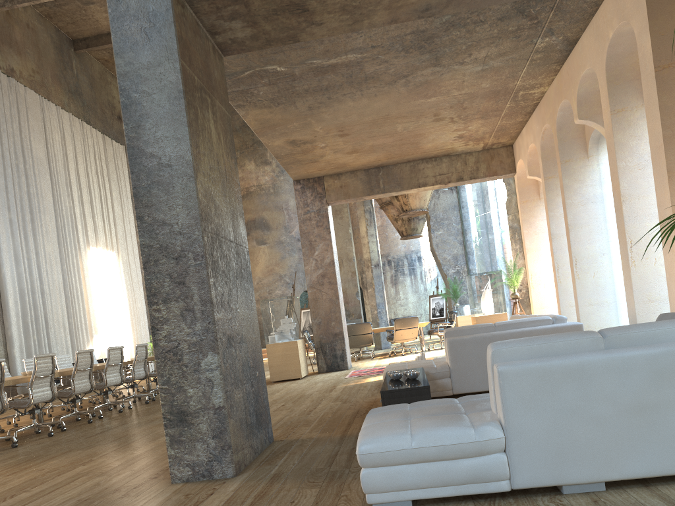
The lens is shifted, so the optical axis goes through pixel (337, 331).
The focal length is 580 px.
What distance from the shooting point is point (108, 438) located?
6.32 metres

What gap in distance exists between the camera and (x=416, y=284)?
24673 millimetres

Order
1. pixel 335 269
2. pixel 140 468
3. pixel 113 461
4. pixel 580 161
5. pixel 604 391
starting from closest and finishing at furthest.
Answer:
pixel 604 391
pixel 140 468
pixel 113 461
pixel 580 161
pixel 335 269

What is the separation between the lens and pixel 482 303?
30.0 meters

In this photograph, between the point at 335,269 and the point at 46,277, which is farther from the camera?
the point at 46,277

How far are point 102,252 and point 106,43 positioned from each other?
6952 millimetres

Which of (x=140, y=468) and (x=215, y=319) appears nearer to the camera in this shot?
(x=215, y=319)

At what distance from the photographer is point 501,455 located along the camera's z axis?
266cm

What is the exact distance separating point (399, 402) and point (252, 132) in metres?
23.2

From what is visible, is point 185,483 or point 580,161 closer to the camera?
point 185,483

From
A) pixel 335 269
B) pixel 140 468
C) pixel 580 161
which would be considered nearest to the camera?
pixel 140 468

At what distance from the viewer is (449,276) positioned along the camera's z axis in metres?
17.5

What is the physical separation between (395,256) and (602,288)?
1671 cm

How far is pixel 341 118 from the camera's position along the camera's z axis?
27.4ft

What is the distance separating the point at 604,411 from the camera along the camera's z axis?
8.51ft

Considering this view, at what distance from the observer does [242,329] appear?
438 centimetres

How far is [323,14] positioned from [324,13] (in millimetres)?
20

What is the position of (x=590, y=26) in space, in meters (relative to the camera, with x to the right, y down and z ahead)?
(2.79, -3.36, 6.37)

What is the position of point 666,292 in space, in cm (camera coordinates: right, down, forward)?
(349, -41, 613)

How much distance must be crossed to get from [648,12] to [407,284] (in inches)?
770

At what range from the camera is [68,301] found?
16928 mm

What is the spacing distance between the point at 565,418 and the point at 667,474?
0.50 metres

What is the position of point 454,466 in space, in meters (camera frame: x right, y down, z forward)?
(0.54, 0.62, 2.67)
